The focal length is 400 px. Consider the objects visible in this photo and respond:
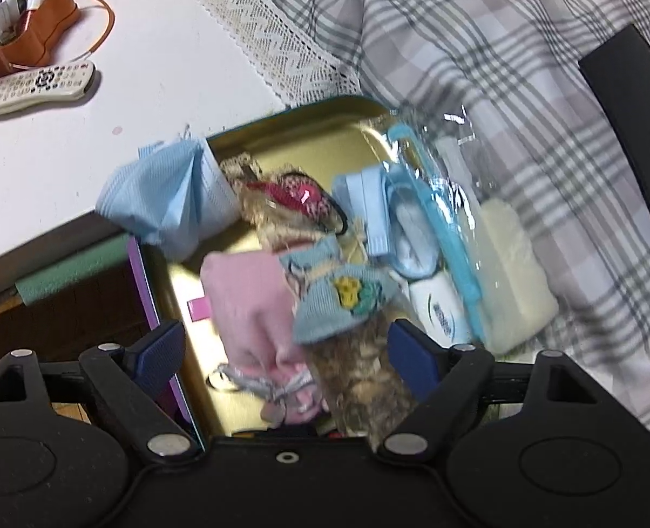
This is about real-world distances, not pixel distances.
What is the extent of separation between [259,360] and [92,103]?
1.016 ft

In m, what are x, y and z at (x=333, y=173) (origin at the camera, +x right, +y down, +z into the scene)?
(0.007, -0.066, 0.293)

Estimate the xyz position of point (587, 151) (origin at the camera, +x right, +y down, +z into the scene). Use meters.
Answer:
(0.176, -0.070, 0.219)

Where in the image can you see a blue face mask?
(170, 205)

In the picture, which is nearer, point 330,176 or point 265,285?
point 265,285

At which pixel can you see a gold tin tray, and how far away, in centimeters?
(302, 113), 28.3 centimeters

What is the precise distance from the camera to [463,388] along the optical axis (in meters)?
0.08

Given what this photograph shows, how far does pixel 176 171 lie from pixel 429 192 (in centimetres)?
14.9

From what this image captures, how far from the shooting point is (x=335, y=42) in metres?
0.31

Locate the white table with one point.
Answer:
[70, 162]

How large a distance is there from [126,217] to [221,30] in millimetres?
277

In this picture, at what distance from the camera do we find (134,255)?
24.4 centimetres

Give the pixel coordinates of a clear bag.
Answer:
[513,269]

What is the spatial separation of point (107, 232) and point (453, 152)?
0.29 meters

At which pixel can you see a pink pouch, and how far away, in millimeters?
(256,318), 206 millimeters

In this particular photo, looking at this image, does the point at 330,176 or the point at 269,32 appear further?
the point at 269,32

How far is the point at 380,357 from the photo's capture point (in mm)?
185

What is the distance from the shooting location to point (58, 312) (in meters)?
0.51

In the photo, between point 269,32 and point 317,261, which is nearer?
point 317,261

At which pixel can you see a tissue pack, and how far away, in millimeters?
[440, 313], 238 millimeters

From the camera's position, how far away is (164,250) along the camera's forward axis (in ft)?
0.75

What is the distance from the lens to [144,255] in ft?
0.79

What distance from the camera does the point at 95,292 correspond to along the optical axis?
524 millimetres
